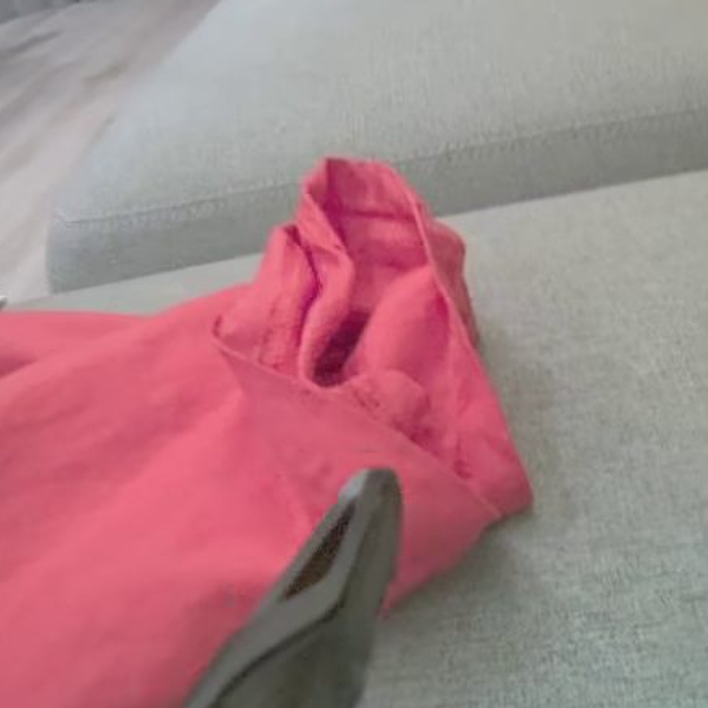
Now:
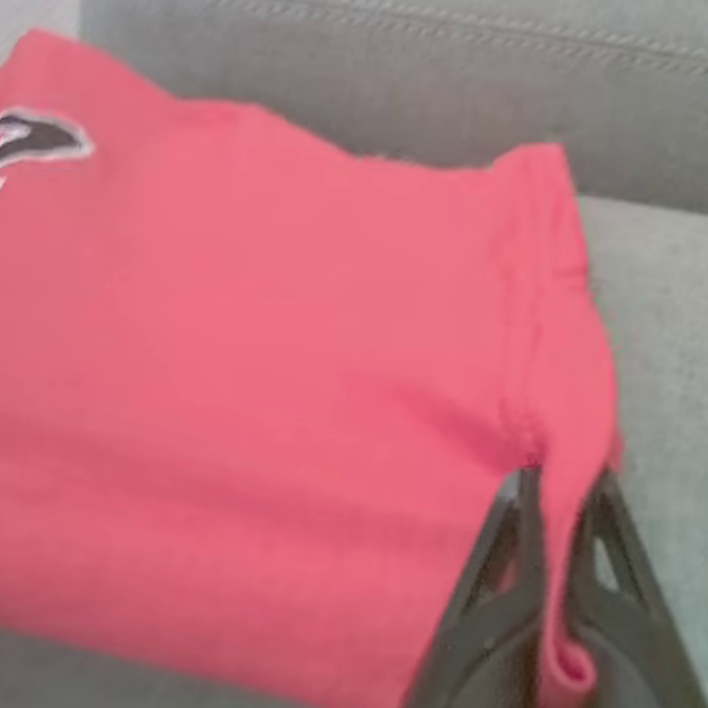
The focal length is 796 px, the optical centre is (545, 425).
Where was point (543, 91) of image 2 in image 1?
hidden
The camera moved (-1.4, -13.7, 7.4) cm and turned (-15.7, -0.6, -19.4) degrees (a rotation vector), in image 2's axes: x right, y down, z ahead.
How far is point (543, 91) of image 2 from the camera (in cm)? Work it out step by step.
In image 1: hidden, so can't triangulate
Estimated depth: about 36.3 cm
